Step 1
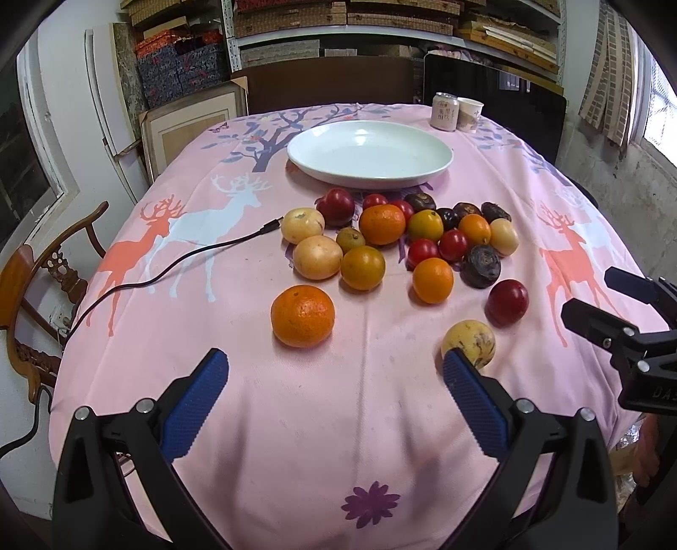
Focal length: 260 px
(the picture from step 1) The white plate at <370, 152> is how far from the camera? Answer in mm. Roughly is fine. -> Approximately 396 millimetres.
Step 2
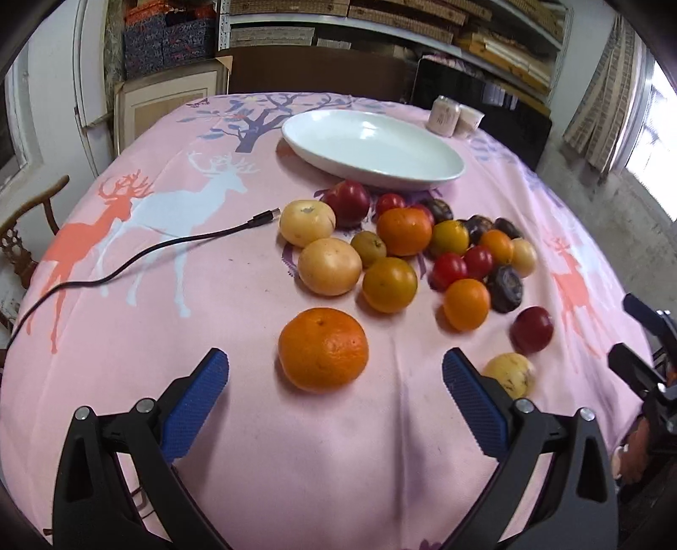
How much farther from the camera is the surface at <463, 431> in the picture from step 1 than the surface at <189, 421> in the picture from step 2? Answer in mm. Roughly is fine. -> 70 millimetres.
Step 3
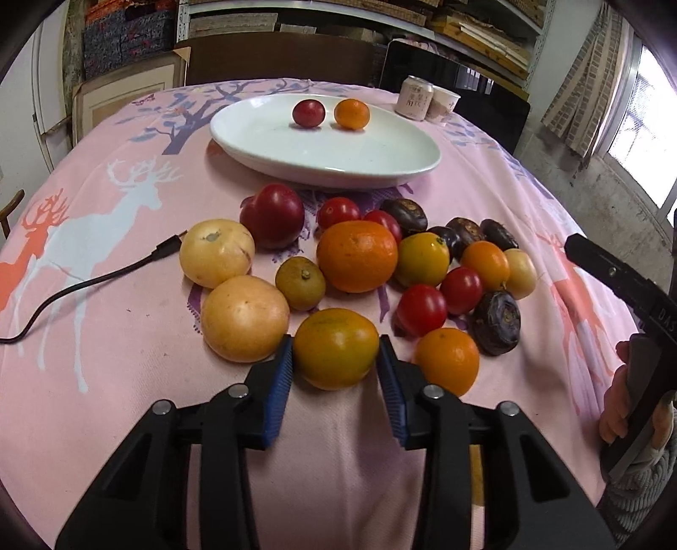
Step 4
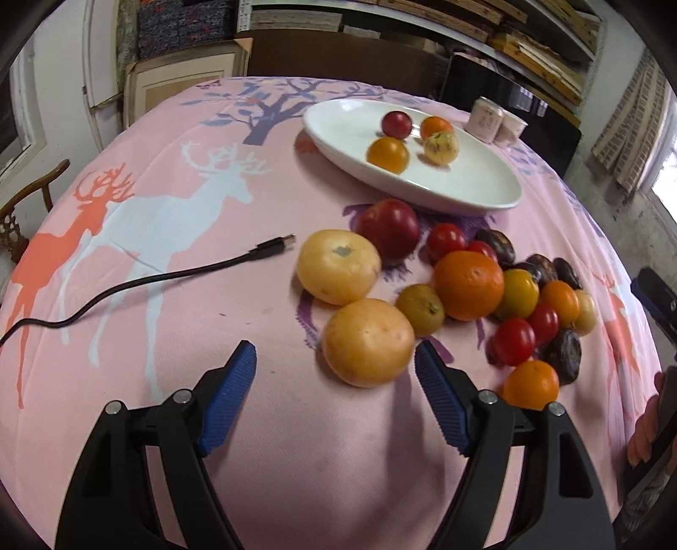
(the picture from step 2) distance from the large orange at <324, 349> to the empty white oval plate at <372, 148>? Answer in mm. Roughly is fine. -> Approximately 329 millimetres.
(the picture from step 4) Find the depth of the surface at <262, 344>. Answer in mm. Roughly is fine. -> Approximately 124 millimetres.
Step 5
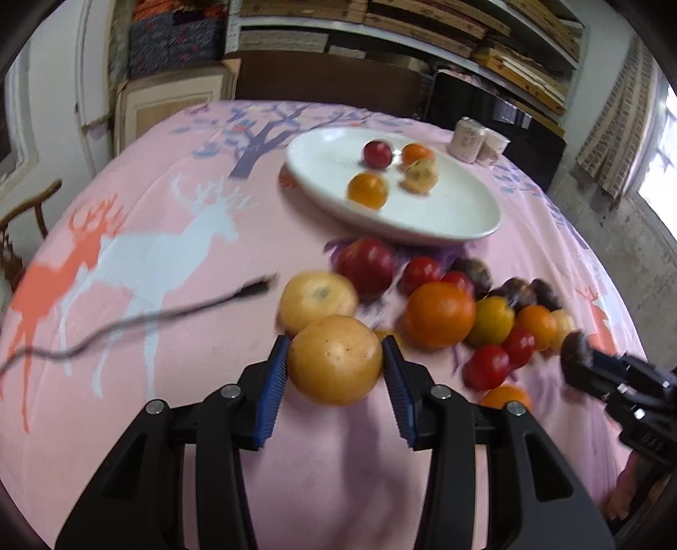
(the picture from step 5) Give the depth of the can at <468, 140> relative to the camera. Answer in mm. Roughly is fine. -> Approximately 420 millimetres.
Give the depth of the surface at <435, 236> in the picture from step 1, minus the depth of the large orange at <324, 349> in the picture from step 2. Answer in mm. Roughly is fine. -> 124 millimetres.
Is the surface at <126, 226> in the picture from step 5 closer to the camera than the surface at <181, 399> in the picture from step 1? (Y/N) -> N.
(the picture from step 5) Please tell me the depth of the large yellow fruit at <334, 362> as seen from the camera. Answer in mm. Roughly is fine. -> Approximately 100 millimetres.
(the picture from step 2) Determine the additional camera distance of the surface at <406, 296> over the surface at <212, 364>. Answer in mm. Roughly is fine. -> Approximately 69 millimetres.
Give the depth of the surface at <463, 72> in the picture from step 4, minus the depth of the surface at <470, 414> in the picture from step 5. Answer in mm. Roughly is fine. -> 1879 millimetres.
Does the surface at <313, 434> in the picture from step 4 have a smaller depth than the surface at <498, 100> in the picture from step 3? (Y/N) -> Y.
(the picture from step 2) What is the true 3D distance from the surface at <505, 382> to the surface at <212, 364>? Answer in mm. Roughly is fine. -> Approximately 158 millimetres.
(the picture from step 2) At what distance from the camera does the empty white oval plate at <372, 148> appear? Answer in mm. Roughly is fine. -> Approximately 349 millimetres.
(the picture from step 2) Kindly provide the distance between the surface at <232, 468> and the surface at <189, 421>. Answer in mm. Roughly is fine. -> Approximately 59 millimetres.
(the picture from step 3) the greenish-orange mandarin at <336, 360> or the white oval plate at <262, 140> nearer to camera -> The greenish-orange mandarin.
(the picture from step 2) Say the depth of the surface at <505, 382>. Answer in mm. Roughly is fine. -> Approximately 123 millimetres.
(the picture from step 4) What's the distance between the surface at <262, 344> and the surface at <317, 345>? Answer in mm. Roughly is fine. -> Approximately 28 millimetres.
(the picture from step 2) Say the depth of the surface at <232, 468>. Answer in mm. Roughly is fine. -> Approximately 101 millimetres.
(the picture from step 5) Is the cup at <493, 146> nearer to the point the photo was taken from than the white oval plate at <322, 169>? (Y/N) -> N.
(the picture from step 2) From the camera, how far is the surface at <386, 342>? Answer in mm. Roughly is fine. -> Approximately 166 millimetres.
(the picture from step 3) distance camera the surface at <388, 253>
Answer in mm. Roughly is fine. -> Approximately 140 millimetres.
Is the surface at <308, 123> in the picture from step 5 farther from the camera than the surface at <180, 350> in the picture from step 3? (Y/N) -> Y.
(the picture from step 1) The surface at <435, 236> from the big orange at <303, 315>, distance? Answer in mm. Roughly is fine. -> Approximately 154 millimetres.
